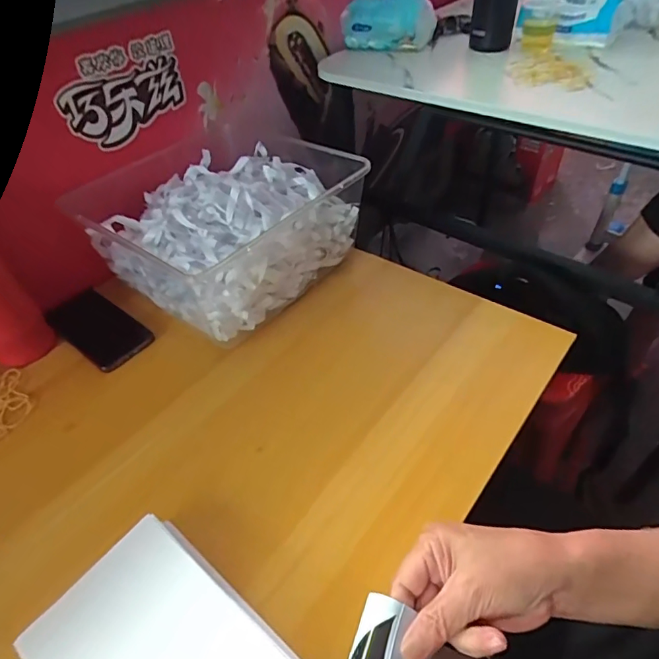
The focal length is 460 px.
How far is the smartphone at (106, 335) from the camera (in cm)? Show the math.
Edges: (65, 301), (133, 357)
Real size across the view ≈ 11.7 cm
Apparent size = √((133 − 65)² + (357 − 301)²) = 88 px
Depth = focal length × real size ÷ apparent size = 460 × 11.7 ÷ 88 = 61.2 cm
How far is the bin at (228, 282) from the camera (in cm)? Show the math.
Edges: (59, 204), (359, 204)
Real size across the view ≈ 41.8 cm
Apparent size = 359 − 59 = 300 px
Depth = focal length × real size ÷ apparent size = 460 × 41.8 ÷ 300 = 64.1 cm
